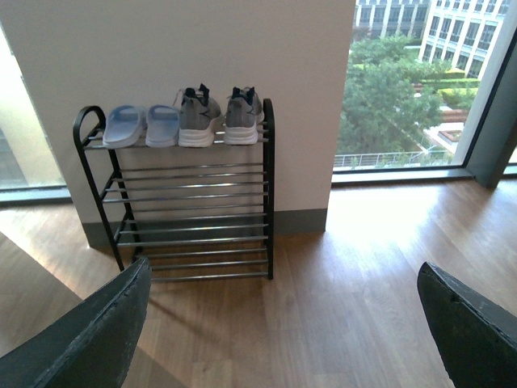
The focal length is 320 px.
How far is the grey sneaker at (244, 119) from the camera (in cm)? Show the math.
Real size: about 13.6 cm
Edge pixels: (242, 144), (247, 87)
Size in pixels = sqrt((247 - 242)^2 + (144 - 87)^2) = 57 px
Distance = focal length * real size / size in pixels = 320 * 13.6 / 57 = 76.4 cm
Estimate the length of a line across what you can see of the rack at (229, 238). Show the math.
Real size: about 50.2 cm
Edge pixels: (92, 193), (273, 189)
Size in pixels = sqrt((273 - 92)^2 + (193 - 189)^2) = 181 px
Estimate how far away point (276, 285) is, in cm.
105.7
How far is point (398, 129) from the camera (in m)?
1.429
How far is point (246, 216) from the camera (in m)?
1.166
